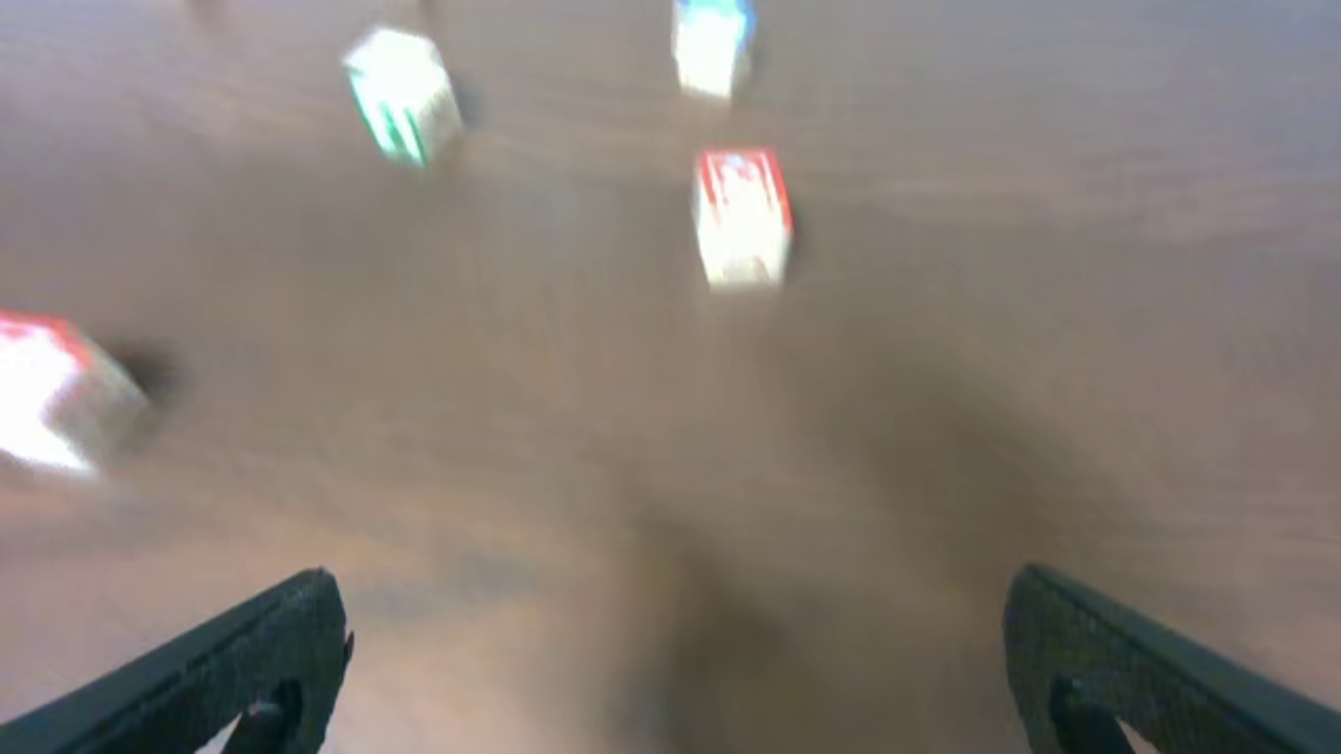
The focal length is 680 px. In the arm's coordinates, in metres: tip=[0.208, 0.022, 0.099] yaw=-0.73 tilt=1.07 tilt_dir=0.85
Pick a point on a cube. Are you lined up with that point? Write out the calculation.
Cube: at (392, 63)
Going straight down, the gripper lands at: (669, 746)
Error right in the picture: about -0.122 m
Error up in the picture: about 0.256 m
Picture right, in the arm's axes = (cos(yaw), sin(yaw)) = (cos(-0.73), sin(-0.73)) = (0.745, -0.667)
Picture up, in the arm's axes = (-sin(yaw), cos(yaw)) = (0.667, 0.745)
Move = error right * picture right + error up * picture up = -0.122 * (0.745, -0.667) + 0.256 * (0.667, 0.745) = (0.080, 0.272) m
Target = tip + move = (0.208, 0.022) + (0.080, 0.272) = (0.288, 0.294) m
Distance to move = sqrt(0.080^2 + 0.272^2) = 0.284 m
Lined up (within 0.02 m)? 0.284 >= 0.02, so no
